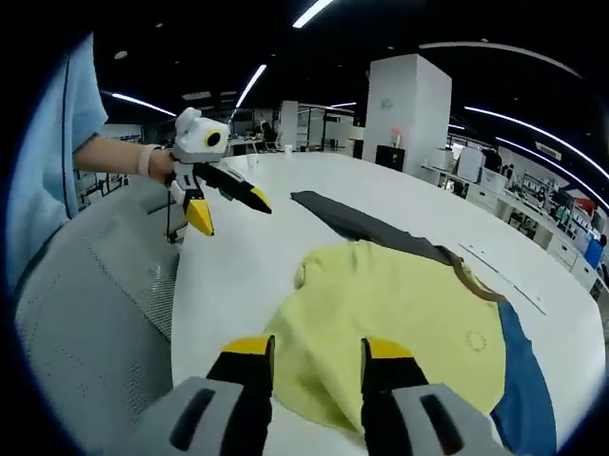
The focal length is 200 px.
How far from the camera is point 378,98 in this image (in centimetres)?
245.0

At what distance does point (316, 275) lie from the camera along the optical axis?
0.821ft

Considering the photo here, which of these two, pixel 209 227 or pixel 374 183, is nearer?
pixel 209 227

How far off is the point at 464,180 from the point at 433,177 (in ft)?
2.790

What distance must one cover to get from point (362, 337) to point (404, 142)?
9.386 ft

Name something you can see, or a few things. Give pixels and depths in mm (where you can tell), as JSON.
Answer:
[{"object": "yellow hem", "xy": [381, 314], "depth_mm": 215}, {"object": "dark sleeve", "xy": [365, 227], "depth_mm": 414}, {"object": "light blue shirt", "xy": [53, 161]}]

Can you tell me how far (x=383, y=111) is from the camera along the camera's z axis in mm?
2460

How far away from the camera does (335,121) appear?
5.583 metres

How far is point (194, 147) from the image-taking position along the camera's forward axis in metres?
0.218

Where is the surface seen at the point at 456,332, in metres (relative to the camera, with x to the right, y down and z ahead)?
(0.174, 0.110, 0.184)

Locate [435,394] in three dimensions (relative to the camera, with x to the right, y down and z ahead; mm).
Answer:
(44, 55, 48)

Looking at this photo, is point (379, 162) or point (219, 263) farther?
point (379, 162)

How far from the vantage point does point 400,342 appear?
0.181m

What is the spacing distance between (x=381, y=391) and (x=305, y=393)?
0.326 feet

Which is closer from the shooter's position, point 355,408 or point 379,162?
point 355,408

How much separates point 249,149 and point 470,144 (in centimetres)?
485.8

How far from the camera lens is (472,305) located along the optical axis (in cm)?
22.0

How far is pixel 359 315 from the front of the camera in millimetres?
204
